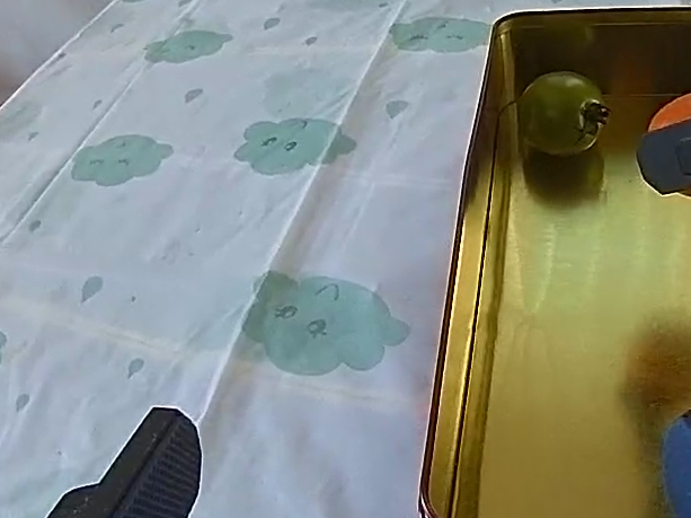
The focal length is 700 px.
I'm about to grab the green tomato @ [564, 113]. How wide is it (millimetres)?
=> 36 millimetres
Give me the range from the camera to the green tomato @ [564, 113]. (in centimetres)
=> 27.9 centimetres
